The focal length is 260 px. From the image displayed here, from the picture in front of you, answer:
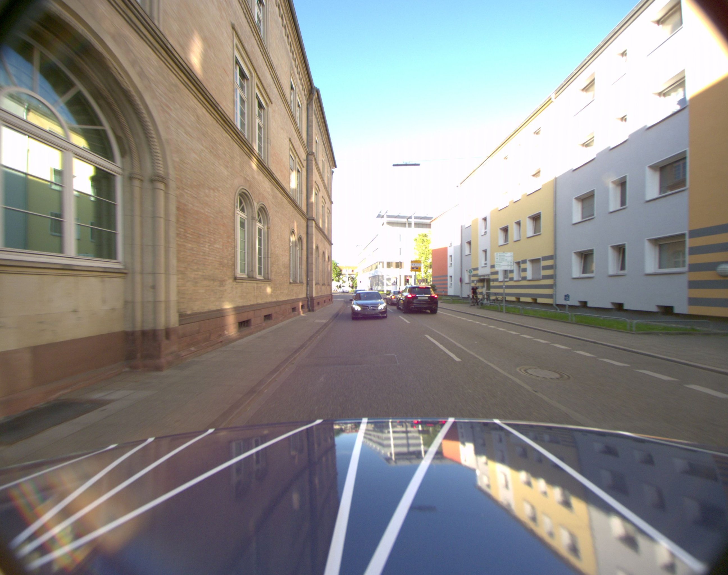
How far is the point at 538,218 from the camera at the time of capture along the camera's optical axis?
16.3 metres

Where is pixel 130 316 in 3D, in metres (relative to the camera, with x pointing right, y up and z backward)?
(-3.96, -0.45, -4.32)

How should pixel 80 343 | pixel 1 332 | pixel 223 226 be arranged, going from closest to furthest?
1. pixel 1 332
2. pixel 80 343
3. pixel 223 226

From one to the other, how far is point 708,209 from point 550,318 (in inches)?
229

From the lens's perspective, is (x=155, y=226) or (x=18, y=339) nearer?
(x=18, y=339)

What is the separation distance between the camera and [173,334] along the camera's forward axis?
484cm

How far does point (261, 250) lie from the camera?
9.69m

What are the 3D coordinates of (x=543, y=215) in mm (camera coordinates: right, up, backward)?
(10605, 4483, -15244)

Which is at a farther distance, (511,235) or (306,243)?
(511,235)

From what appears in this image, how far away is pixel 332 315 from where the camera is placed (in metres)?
15.6

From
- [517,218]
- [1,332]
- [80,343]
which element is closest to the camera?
[1,332]

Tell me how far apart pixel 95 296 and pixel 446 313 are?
15.3 meters

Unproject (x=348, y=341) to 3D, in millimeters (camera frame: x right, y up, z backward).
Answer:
(-527, -1645, -8242)

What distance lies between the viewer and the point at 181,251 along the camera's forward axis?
518cm

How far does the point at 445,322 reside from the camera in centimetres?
1172

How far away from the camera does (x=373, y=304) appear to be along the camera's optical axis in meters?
13.2

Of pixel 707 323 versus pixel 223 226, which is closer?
pixel 223 226

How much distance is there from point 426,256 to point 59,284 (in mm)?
55001

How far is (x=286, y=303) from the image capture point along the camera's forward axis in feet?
39.3

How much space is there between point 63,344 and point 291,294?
9.30 metres

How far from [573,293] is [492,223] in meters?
9.49

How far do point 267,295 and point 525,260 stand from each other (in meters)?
16.1

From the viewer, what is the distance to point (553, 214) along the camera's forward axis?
14456 millimetres
